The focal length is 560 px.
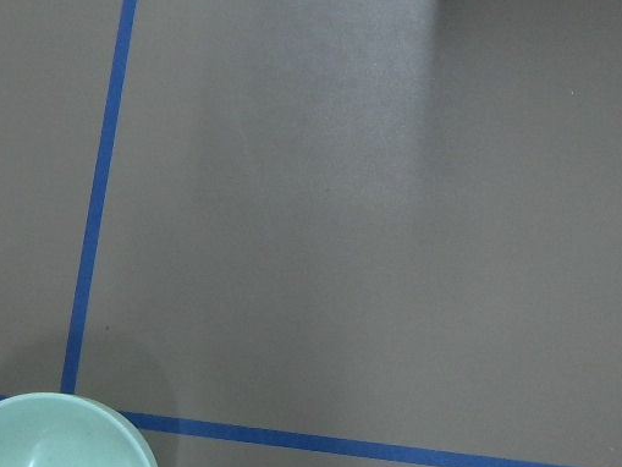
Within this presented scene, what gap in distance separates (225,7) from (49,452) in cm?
31.9

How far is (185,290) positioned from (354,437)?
14.6cm

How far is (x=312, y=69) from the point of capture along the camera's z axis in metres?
0.39

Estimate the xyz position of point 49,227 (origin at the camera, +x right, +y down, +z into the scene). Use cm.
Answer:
(-17.7, -0.4, 38.1)

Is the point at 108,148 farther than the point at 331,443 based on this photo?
Yes

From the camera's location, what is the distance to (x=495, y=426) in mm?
359

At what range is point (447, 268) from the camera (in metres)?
0.37

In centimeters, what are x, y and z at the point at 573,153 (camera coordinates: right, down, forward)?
(17.5, -5.3, 37.7)

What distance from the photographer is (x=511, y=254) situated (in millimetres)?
371

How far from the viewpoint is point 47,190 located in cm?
38.4

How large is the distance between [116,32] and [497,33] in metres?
0.26

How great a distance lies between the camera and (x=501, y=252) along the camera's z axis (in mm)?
371

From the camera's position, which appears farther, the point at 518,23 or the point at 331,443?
the point at 518,23

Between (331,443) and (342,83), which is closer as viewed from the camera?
(331,443)

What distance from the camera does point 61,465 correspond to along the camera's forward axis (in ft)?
1.17

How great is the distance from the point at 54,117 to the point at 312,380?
0.825ft

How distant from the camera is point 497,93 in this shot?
1.256 ft

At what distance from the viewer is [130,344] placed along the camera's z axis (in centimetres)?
37.1

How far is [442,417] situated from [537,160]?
0.18 m

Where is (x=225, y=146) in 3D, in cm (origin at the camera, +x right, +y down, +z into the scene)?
(-5.8, -5.9, 38.4)

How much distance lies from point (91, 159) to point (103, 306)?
0.330 ft
